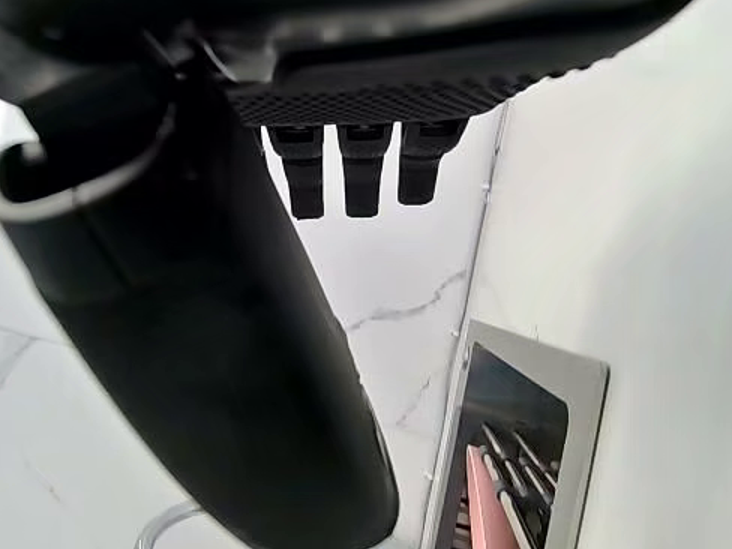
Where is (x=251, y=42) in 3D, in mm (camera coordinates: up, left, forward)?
(26, 13, 49)

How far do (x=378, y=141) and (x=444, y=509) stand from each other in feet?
1.511

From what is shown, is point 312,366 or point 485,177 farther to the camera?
point 485,177

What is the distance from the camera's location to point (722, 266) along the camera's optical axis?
13.7cm

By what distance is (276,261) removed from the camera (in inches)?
2.34

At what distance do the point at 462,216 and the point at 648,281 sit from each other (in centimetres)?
48.0

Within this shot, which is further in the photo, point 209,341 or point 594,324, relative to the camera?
point 594,324

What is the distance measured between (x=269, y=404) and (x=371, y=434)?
0.080 ft

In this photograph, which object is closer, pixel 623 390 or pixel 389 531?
pixel 389 531

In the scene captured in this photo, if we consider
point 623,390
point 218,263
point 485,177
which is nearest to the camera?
point 218,263

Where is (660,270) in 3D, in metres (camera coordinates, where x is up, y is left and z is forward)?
(0.002, -0.104, 0.169)

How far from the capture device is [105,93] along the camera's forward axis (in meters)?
0.046

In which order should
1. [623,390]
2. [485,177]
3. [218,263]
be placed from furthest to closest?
[485,177] → [623,390] → [218,263]

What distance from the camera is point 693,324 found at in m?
0.146

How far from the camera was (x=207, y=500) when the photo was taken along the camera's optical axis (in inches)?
2.68

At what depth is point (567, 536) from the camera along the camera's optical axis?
19.2 centimetres

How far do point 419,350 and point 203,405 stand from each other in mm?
603

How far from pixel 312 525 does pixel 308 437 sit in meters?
0.018

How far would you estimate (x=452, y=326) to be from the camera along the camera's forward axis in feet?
2.119

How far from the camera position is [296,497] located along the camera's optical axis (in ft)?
0.233

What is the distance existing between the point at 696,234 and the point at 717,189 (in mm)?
15

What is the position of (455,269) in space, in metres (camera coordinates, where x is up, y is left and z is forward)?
(0.007, -0.124, 0.648)

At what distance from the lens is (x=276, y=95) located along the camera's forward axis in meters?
0.064
